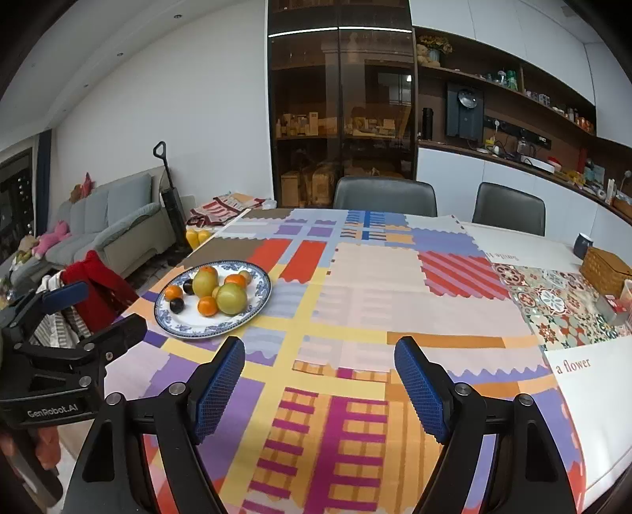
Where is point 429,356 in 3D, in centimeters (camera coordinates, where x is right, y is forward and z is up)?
(14.5, 28.7, -11.1)

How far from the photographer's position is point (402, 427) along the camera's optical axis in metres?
0.209

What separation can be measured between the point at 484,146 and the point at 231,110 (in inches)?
72.25

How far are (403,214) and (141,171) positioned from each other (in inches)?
96.72

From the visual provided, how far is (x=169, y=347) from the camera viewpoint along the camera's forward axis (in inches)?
11.86

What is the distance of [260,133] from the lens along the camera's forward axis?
5.029ft

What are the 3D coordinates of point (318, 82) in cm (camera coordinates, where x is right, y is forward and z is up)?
(-1.0, 114.6, 115.4)

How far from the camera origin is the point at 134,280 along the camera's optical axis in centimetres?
172.8

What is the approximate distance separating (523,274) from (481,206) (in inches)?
19.84

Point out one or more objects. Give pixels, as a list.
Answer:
- dark cup (584, 244)
- wicker box (606, 268)

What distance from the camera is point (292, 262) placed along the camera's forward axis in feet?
1.655

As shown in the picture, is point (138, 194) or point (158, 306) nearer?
point (158, 306)

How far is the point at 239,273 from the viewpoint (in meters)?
0.407

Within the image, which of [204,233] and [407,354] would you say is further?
[204,233]

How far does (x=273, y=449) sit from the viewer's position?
0.635 ft

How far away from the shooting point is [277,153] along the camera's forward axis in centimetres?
133.7

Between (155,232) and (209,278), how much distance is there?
6.376 feet

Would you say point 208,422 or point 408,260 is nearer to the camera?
point 208,422
